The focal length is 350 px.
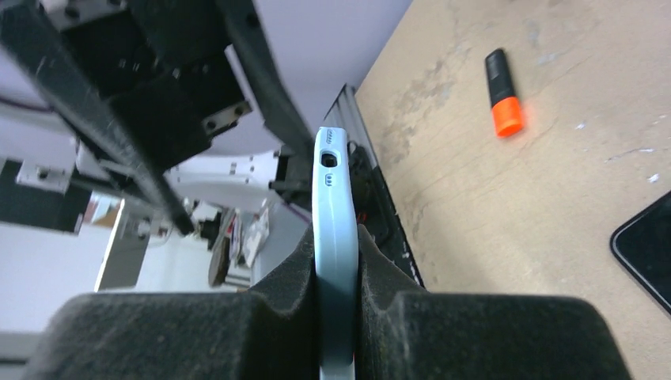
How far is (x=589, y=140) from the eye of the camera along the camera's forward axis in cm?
27.8

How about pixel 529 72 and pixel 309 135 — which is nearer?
pixel 309 135

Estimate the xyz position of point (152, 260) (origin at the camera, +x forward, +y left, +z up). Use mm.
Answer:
(2688, 1494, -512)

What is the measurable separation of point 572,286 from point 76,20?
0.360m

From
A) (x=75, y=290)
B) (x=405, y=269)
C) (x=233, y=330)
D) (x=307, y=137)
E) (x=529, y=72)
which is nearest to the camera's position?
(x=233, y=330)

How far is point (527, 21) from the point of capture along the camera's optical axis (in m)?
0.361

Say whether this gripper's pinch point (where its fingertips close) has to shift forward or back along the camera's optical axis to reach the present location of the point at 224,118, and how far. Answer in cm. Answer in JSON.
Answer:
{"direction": "forward", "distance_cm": 7.5}

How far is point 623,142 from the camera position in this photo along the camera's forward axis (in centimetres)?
25.7

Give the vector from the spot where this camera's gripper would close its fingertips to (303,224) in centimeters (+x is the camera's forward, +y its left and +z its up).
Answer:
(61.0, 8.3, -4.8)

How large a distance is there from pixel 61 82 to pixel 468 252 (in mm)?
347

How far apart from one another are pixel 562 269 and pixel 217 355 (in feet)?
1.013

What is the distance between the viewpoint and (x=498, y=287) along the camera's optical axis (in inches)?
12.53

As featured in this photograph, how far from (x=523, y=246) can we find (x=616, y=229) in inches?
3.09

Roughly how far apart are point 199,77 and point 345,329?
182 millimetres

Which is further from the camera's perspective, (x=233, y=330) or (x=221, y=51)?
(x=221, y=51)

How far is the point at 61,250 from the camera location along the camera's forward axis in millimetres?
2465

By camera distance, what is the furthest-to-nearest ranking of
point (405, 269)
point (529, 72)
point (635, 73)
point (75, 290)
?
point (75, 290), point (405, 269), point (529, 72), point (635, 73)

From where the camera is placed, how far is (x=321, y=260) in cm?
9.0

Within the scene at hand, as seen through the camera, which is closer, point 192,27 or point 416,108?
point 192,27

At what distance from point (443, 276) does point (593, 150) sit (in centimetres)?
18.7

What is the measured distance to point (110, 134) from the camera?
0.502 feet

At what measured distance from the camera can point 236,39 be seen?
7.07 inches

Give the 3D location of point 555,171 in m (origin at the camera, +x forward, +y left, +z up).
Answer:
(0.297, -0.186, 0.021)

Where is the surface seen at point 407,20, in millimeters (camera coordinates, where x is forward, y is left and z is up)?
(581, -112, 297)

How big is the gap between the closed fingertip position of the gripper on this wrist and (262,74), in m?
0.091

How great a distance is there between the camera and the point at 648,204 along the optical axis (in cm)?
23.4

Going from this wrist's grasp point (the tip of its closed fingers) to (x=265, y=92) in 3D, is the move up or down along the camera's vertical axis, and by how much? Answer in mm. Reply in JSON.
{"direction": "up", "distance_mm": 69}
